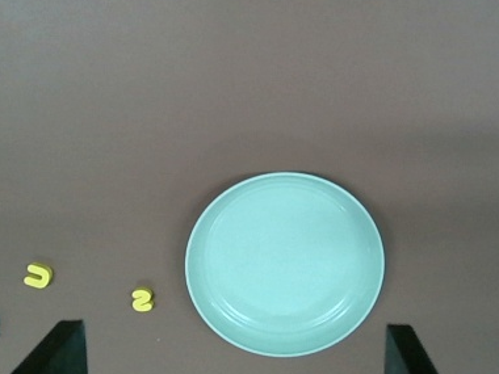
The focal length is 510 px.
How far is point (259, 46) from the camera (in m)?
0.482
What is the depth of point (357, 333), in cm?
54.6
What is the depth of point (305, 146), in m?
0.503
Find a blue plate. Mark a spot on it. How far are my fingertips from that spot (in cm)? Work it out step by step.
Where the fingertips would meet: at (240, 335), depth ≈ 16.4 cm
Blue plate: at (286, 252), depth ≈ 52.2 cm
Forward = object depth - fingertip depth = 52.2 - 16.4 = 35.8 cm
Right of the fingertips ≈ 2.4 cm
Down from the fingertips ≈ 4.5 cm
Straight-line distance = sqrt(forward^2 + right^2 + down^2) = sqrt(35.8^2 + 2.4^2 + 4.5^2) = 36.2 cm
